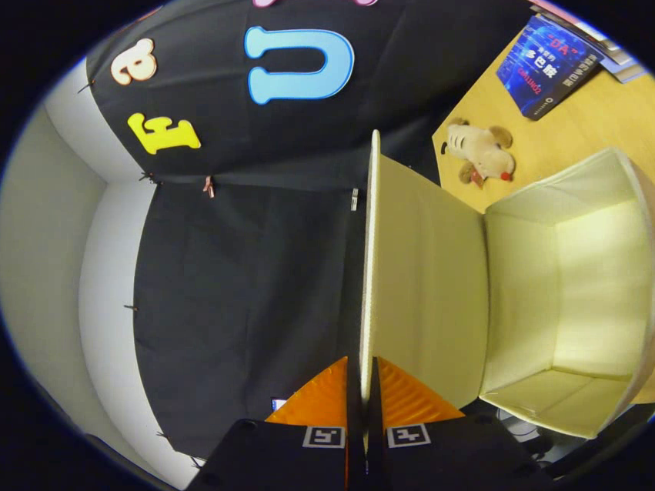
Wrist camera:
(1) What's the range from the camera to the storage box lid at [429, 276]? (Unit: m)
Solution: ~0.176 metres
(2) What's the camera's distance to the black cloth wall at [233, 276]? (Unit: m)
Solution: ~0.960 metres
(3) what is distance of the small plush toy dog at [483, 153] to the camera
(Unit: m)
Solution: ~0.413 metres
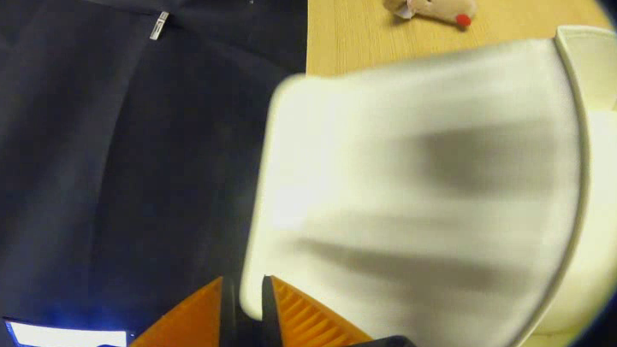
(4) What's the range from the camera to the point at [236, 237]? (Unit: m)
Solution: ~0.800 metres
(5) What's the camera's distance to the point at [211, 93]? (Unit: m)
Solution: ~0.735 metres
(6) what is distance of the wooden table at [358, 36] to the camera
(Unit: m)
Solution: ~0.418 metres
